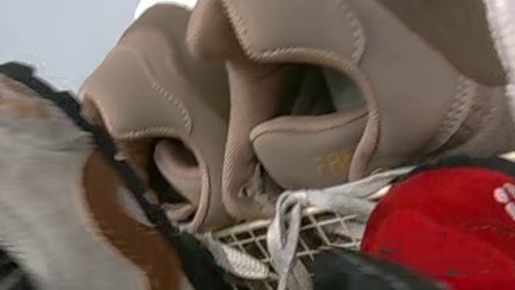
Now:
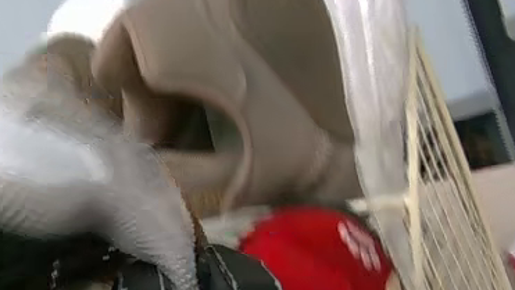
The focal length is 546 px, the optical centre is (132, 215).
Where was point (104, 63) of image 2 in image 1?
[199, 32]
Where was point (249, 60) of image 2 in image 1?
[364, 7]
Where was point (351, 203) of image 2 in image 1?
[508, 154]
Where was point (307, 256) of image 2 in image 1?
[455, 229]
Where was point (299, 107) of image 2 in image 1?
[431, 52]
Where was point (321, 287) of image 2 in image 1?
[475, 266]
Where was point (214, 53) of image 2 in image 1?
[322, 6]
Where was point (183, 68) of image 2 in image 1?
[288, 29]
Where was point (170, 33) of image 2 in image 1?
out of view
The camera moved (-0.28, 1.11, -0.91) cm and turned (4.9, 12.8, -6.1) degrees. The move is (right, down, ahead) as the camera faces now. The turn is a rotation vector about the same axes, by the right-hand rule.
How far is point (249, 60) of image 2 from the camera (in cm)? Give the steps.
Match in image 1: (364, 7)
Lens distortion: small
Without the rotation = (364, 7) rotated by (-4.9, -12.8, 6.1) degrees = (243, 88)
Parallax in y = 88 − 60 = 28 px
Pixels from centre = 88 − 215 = -127 px
Depth = (focal length × move down − pixels from centre × move ahead) ÷ parallax = (546 × 1.11 − (-127) × (-0.91)) ÷ 28 = (606.06 − 115.57) ÷ 28 = 490.49 ÷ 28 = 17.5 cm
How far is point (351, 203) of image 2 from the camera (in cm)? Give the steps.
Match in image 1: (508, 154)
Lens distortion: too large to triangulate
Depth by eye ≈ 19.0 cm
